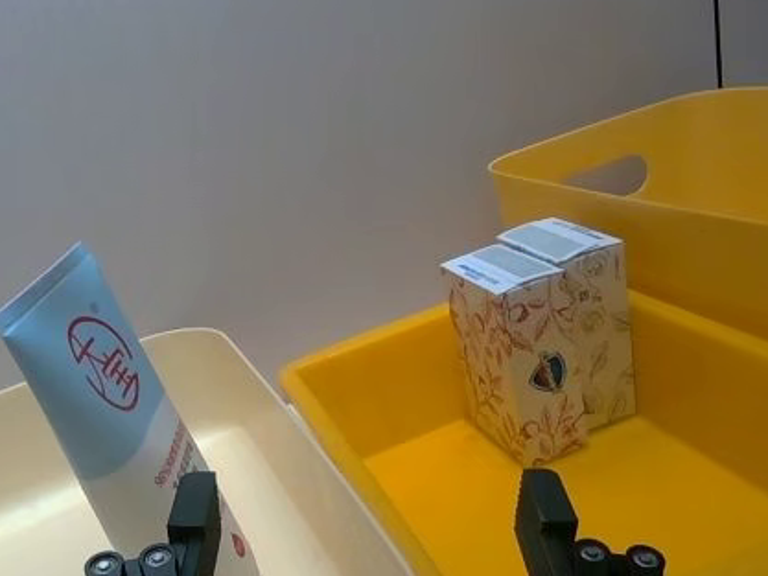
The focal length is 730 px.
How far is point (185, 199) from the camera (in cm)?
45.2
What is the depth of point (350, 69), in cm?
46.2
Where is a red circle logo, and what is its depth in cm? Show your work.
Pixel: (98, 346)
Edges: (81, 316), (133, 407)
Apparent span = sqrt((133 - 81)**2 + (407 - 316)**2) = 105 px
Actual span ~ 3.8 cm
Distance = focal length * actual span / apparent span = 730 * 3.8 / 105 = 26.4 cm
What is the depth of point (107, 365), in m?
0.26
